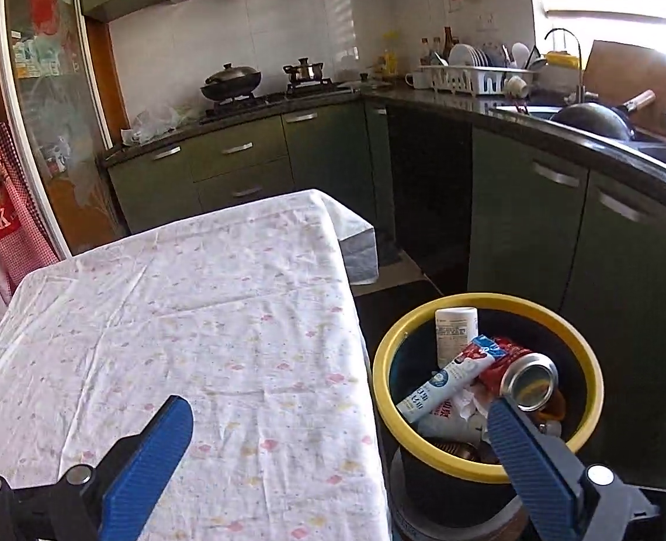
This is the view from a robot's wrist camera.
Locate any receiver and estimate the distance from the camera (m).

I can't find the receiver in this picture.

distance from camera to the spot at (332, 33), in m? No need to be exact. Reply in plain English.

The range from the camera to the spot at (332, 33) is 1.8 m.

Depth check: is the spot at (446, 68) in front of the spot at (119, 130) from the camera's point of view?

yes

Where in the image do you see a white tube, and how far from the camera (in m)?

(444, 378), 0.3 m

